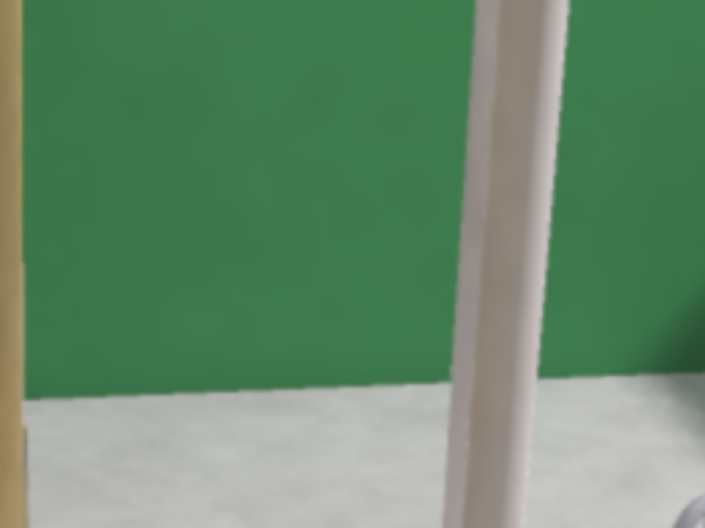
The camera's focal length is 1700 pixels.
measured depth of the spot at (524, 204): 56.2 centimeters
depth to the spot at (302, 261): 120.4 centimeters
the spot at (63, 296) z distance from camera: 117.3 centimeters
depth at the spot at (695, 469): 111.7 centimeters
